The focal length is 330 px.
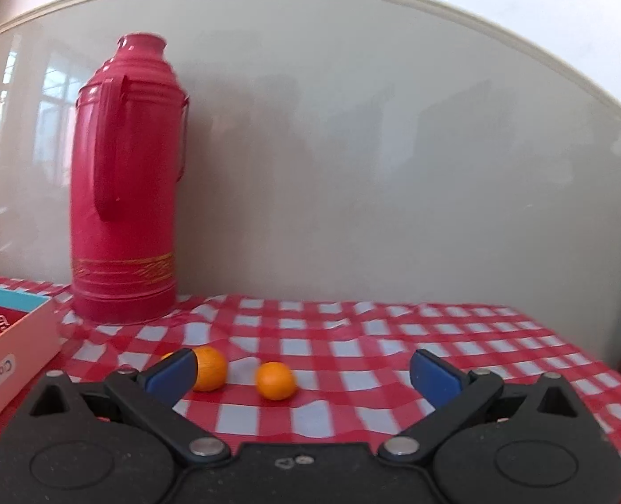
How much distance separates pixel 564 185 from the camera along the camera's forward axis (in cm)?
53.1

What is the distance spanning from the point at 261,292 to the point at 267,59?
36.1 centimetres

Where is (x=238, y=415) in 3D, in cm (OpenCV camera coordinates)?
(-5.4, 12.2, 22.2)

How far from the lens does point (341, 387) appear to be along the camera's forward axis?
0.900 feet

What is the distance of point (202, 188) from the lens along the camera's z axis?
1.517 ft

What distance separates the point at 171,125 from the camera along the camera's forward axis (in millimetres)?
344

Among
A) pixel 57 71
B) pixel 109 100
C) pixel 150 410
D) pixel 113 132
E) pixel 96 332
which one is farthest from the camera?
pixel 57 71

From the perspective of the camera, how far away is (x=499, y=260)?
53.8 centimetres

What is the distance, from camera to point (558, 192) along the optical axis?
532mm

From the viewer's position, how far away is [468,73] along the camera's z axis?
18.61 inches

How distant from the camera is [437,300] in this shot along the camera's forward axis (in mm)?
535

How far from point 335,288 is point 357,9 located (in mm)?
469

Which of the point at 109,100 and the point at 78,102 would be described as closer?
the point at 109,100

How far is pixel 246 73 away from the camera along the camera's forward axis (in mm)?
439

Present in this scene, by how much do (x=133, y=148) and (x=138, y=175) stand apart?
31mm

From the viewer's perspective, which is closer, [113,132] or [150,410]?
[150,410]

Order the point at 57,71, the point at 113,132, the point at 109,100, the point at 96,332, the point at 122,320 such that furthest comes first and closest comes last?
the point at 57,71
the point at 122,320
the point at 96,332
the point at 113,132
the point at 109,100

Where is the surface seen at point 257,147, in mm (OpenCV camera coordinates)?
(-77, -154, 462)

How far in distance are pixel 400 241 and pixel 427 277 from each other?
80mm

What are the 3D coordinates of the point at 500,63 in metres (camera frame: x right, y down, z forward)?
(0.358, -0.363, 0.474)

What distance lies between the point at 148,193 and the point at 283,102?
9.48 inches

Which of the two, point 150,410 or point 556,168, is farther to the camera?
point 556,168

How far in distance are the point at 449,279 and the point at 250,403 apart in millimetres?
416
